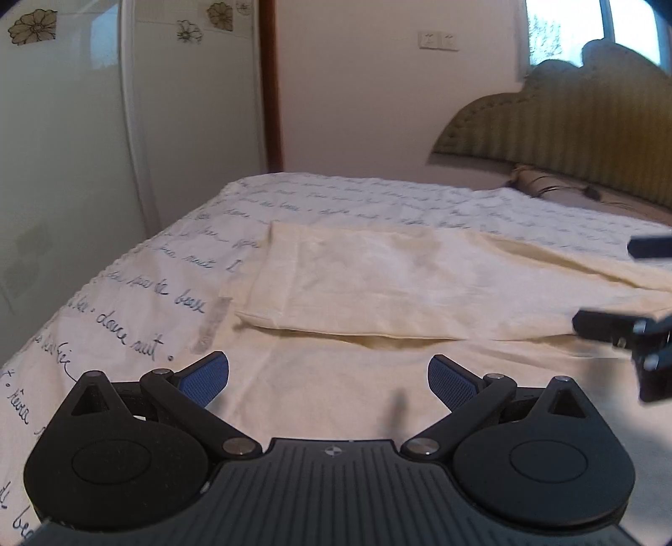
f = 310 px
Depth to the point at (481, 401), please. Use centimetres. about 7.9 cm
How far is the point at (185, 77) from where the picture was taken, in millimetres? about 796 mm
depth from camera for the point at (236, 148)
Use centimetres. about 118.8 cm
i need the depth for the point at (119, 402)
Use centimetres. about 7.0 cm
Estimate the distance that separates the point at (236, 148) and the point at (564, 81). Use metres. about 1.486 m
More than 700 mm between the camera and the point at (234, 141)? yes
